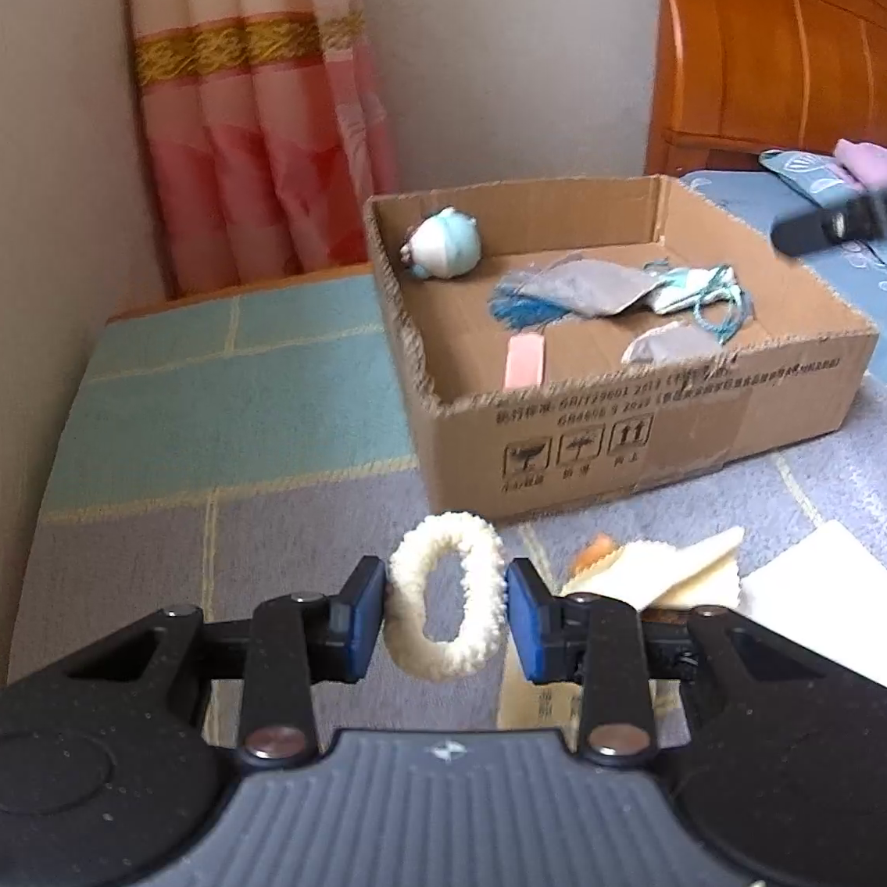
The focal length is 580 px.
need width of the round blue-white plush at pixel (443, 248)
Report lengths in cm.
About 5.4 cm
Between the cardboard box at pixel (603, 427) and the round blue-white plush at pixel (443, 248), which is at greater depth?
The round blue-white plush
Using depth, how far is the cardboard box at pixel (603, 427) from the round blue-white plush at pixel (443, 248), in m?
About 0.205 m
